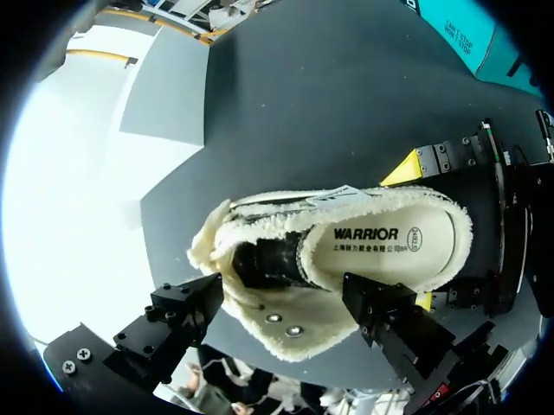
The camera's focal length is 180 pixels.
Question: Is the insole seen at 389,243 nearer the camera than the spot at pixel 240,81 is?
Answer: Yes.

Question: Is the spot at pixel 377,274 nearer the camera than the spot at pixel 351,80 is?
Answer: Yes.

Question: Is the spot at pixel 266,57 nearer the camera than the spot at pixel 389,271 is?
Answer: No.

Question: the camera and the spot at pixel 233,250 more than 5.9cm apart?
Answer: Yes.

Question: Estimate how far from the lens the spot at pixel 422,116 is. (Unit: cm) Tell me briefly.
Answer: 11.3cm from the camera.

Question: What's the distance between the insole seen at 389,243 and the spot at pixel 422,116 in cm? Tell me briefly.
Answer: approx 12.1cm

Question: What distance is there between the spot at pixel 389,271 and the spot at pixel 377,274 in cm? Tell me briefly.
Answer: About 0.9cm.

